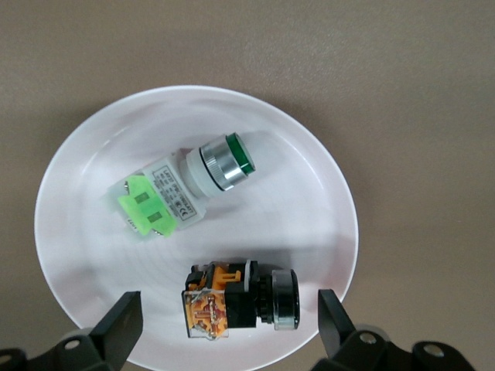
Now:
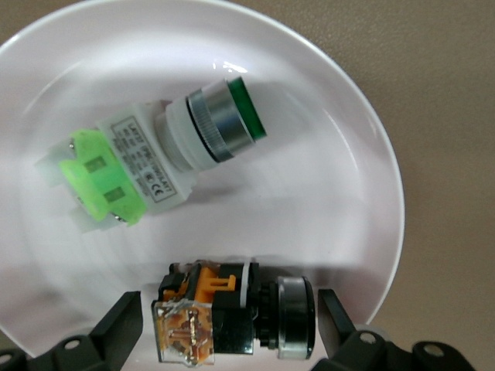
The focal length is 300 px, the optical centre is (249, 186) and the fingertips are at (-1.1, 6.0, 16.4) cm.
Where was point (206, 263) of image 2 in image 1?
[218, 264]
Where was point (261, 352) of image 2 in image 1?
[262, 326]
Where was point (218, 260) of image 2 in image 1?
[227, 261]
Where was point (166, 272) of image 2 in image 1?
[189, 271]
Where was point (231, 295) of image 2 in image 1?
[237, 284]
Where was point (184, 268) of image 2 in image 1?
[202, 268]
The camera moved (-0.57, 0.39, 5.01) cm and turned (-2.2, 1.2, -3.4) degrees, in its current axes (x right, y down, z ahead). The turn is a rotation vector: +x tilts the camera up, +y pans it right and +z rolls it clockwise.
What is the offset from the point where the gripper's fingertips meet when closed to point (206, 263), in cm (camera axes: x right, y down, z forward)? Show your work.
Match in image 1: (218, 264)
Lens distortion: small, but there's too little parallax to triangulate reliably
Estimated depth ~ 14.5 cm
Right of the camera = (x - centre x) * depth / focal length = (206 - 249) * 14.5 / 300 = -2.1 cm
Down from the camera = (y - centre y) * depth / focal length = (263 - 186) * 14.5 / 300 = 3.7 cm
Offset = (right, down, depth) - fingertips = (-2.1, 3.7, 14.5) - (-1.1, 6.0, 16.4) = (-1.0, -2.3, -1.9) cm
Between the fingers? no
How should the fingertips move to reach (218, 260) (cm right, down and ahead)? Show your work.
Match in image 1: (227, 261)
Lens distortion: small
Without the rotation = (227, 261) rotated by (2.2, -1.2, 3.4) degrees = (217, 247)
Parallax in y = 247 - 260 = -13 px
Pixels from centre = 247 - 186 = 61 px
Depth = (focal length * move down - pixels from centre * move ahead) / parallax = (300 * 0.39 - 61 * 5.01) / (-13) = (117 - 305.61) / (-13) = -188.61 / (-13) = 14.5 cm
Right of the camera = (x - centre x) * depth / focal length = (218 - 249) * 14.5 / 300 = -1.5 cm
Down from the camera = (y - centre y) * depth / focal length = (260 - 186) * 14.5 / 300 = 3.6 cm
Offset = (right, down, depth) - fingertips = (-1.5, 3.6, 14.5) - (-1.1, 6.0, 16.4) = (-0.4, -2.4, -1.9) cm
Between the fingers? no
